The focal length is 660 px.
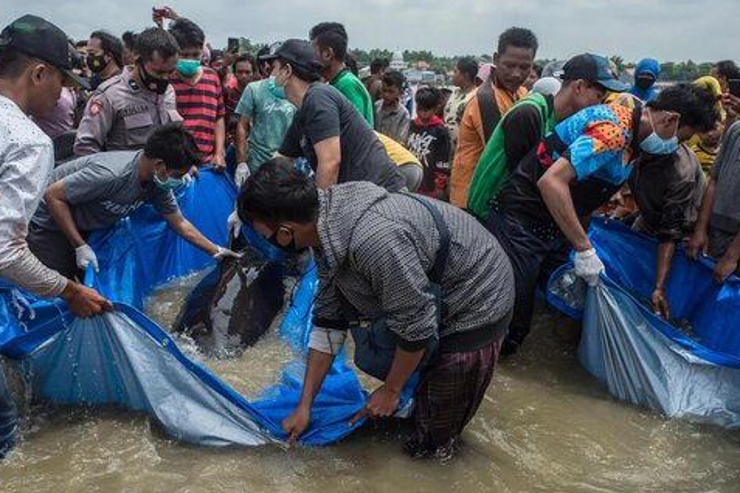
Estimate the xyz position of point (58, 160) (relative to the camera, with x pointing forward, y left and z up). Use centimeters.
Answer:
(442, 213, 59)

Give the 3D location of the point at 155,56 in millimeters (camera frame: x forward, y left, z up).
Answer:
(4017, 1317, 1169)

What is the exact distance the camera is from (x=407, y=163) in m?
3.99

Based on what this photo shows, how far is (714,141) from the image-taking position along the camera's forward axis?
4967 mm

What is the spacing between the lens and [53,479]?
7.51ft

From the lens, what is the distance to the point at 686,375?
9.83 feet

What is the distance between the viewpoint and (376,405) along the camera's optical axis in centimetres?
242

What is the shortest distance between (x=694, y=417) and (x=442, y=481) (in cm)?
125

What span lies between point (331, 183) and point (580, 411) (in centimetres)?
161

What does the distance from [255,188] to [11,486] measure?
1.37 m

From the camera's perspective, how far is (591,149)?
2938 mm

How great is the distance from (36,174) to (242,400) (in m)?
1.08

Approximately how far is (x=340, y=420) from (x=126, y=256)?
5.95 ft

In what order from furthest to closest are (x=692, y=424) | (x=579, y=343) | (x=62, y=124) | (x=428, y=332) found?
(x=62, y=124) > (x=579, y=343) > (x=692, y=424) > (x=428, y=332)

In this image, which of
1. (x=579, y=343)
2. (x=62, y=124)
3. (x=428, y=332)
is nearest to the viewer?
(x=428, y=332)

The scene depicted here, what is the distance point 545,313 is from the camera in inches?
157

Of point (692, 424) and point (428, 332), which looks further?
point (692, 424)

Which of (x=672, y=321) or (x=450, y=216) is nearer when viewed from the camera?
(x=450, y=216)

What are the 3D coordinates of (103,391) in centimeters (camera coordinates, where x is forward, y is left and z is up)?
(267, 110, -60)

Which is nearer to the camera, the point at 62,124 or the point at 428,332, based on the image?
the point at 428,332

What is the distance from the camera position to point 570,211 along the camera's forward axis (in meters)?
3.02

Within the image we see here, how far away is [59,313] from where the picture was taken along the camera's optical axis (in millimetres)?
2592

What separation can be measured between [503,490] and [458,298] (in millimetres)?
754
